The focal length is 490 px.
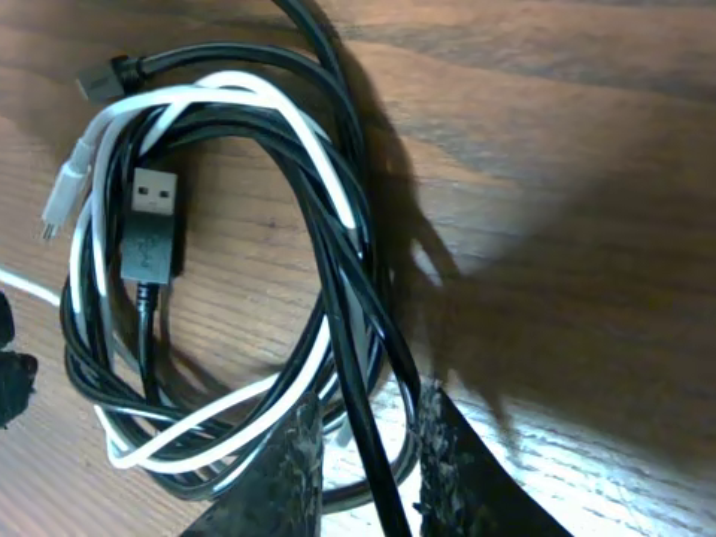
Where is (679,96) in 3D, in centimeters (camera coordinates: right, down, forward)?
(5.5, -3.0, 8.2)

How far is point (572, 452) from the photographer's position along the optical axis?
0.097 m

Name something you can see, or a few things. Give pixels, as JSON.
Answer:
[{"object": "black cord", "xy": [360, 379]}]

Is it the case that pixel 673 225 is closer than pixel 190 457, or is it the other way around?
pixel 673 225

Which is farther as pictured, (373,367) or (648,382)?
(373,367)

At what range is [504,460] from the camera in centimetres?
10.4

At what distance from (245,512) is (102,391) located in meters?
0.109

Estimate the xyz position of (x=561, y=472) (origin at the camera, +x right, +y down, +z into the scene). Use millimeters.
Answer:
(42, 42, 99)

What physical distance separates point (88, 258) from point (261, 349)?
0.067m

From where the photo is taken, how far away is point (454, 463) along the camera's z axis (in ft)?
0.232

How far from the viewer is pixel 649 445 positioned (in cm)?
9.0

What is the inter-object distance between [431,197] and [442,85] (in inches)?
0.93

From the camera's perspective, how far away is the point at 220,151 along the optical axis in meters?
0.134

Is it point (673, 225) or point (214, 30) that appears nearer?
point (673, 225)

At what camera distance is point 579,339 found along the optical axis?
0.309 feet

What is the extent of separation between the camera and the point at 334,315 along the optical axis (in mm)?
102

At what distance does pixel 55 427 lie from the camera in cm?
19.5

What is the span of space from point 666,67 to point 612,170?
1.9 centimetres
